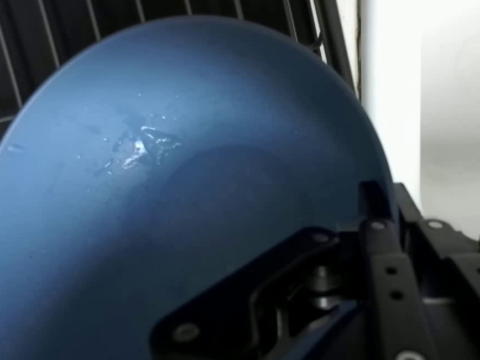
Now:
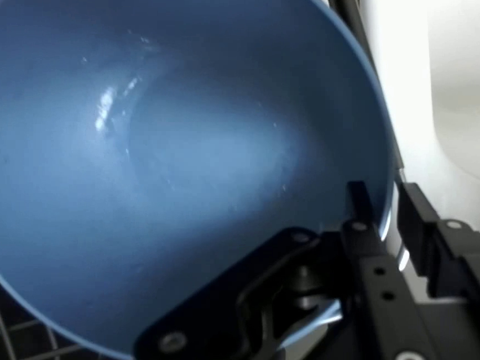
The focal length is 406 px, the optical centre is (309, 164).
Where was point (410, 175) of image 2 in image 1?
hidden
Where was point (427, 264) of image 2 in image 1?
on the gripper
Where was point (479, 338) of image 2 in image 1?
on the gripper
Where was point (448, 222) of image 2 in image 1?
on the gripper
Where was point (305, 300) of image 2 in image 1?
on the gripper
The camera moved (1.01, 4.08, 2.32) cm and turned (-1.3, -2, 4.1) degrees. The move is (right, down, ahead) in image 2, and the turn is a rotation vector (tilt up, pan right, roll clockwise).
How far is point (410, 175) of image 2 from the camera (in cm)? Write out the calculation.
In image 1: hidden, so can't triangulate
Depth ≈ 28.1 cm
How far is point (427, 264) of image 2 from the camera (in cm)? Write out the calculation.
In image 1: it moves with the camera, so can't triangulate
Depth ≈ 13.8 cm
